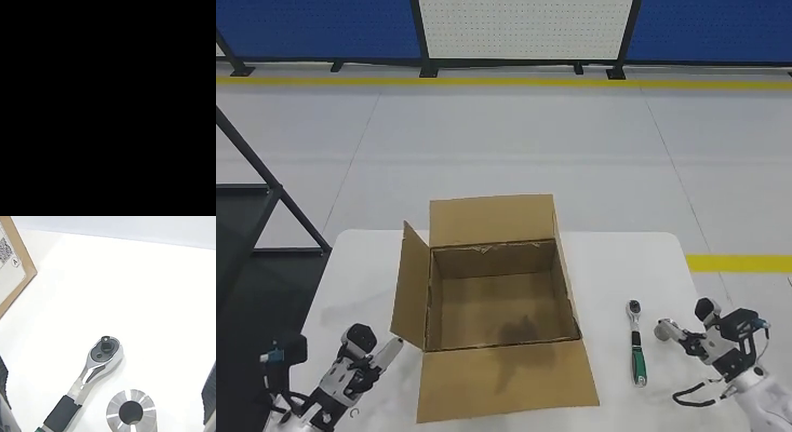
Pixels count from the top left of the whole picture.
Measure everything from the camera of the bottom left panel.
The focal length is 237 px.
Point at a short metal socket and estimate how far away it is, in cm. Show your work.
Position in the image: (131, 421)
Edges: (107, 422), (156, 420)
Size in the image = √((156 - 107)² + (422 - 420)²) = 49 px
Actual size ≈ 3.7 cm
Distance from the camera = focal length · actual size / size in the image = 237 · 3.7 / 49 = 17.9 cm
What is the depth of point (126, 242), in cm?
41.2
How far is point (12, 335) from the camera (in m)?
0.320
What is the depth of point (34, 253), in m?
0.441
